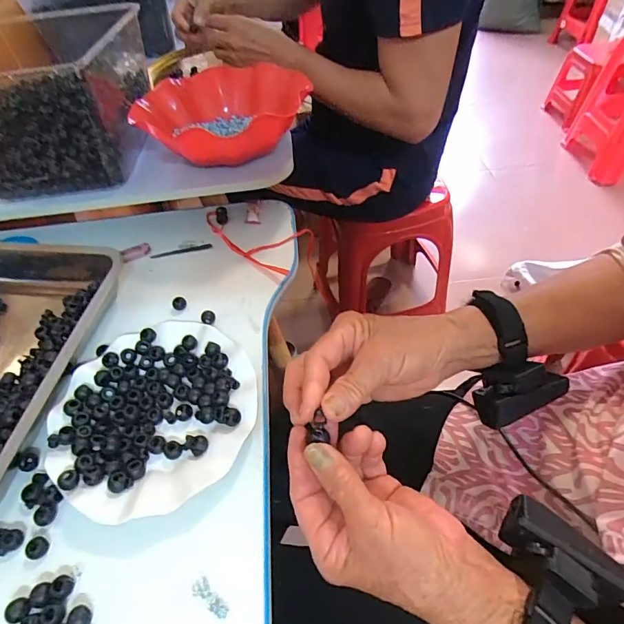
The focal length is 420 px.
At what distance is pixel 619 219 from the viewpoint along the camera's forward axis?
1.89 m

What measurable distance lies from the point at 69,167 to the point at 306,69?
0.35 m

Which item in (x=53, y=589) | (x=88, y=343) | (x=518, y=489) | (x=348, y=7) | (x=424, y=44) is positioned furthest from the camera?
(x=348, y=7)

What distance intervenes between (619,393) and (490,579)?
215 millimetres

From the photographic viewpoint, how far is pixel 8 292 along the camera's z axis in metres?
0.53

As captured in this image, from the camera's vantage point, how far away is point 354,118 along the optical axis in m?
0.64

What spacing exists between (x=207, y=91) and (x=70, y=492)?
1.795 feet

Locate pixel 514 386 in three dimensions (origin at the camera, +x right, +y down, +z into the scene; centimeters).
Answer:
(15.7, 5.8, 32.3)

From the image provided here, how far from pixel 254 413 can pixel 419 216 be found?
0.69 meters

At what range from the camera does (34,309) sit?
52.2 centimetres

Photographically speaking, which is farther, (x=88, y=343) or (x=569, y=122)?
(x=569, y=122)

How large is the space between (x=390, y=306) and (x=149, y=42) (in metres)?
0.85

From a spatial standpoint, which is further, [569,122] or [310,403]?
[569,122]

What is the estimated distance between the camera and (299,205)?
0.87 meters

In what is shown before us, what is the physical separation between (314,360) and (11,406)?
10.87 inches

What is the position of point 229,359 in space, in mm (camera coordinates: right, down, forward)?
(-81, 47, 406)

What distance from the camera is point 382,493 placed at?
0.29 m

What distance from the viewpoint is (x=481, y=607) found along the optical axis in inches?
9.12

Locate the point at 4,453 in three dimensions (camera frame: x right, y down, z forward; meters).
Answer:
(-0.251, 0.116, 0.340)

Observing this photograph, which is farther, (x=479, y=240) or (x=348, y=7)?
(x=479, y=240)

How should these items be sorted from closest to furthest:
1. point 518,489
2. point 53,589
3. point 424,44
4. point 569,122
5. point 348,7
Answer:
point 53,589
point 518,489
point 424,44
point 348,7
point 569,122

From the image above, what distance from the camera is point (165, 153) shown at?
0.56 meters

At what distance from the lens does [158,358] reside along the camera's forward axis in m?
0.42
